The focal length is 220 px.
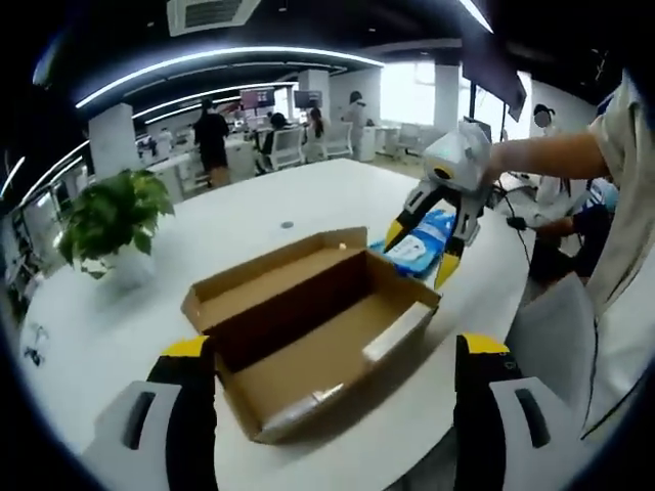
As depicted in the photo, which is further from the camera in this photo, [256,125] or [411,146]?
[411,146]

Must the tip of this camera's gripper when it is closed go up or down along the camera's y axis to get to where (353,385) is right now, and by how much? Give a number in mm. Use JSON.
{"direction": "down", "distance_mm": 97}

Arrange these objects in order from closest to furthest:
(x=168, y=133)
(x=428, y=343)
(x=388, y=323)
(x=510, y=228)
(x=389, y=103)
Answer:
(x=428, y=343)
(x=388, y=323)
(x=510, y=228)
(x=168, y=133)
(x=389, y=103)

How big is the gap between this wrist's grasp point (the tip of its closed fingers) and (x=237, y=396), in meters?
0.191

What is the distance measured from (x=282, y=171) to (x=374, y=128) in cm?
354.2

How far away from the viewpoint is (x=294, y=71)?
184.38 inches

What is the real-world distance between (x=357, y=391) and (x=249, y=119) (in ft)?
11.987

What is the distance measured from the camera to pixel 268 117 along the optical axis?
292.4 centimetres

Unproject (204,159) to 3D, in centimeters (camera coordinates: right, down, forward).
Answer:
(-166.1, -106.7, 221.2)

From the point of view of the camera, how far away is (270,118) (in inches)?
87.69

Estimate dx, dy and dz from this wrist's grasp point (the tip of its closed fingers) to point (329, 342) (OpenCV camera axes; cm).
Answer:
(-0.8, 10.2, 18.6)

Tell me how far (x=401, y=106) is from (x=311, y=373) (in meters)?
5.776

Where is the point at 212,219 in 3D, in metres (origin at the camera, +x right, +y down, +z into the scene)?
(-0.431, -0.085, 0.665)

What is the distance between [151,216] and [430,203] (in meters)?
0.602

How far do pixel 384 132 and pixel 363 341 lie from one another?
5038 millimetres

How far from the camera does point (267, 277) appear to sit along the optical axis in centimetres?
40.9

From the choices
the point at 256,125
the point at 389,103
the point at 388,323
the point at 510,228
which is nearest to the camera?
the point at 388,323

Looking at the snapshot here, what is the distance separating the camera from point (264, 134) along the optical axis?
106.64 inches

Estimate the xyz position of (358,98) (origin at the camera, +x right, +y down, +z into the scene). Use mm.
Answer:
(408, -2582, 3217)

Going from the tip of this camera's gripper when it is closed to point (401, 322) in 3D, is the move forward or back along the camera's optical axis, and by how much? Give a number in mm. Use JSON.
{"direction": "forward", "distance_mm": 142}

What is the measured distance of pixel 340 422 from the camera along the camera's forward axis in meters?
0.205

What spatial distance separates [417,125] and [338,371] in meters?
5.028

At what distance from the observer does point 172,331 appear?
0.979 ft

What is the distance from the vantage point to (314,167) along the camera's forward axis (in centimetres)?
114.5

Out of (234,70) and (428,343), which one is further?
(234,70)

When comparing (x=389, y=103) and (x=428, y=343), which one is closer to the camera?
(x=428, y=343)

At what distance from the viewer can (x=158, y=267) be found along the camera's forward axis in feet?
1.478
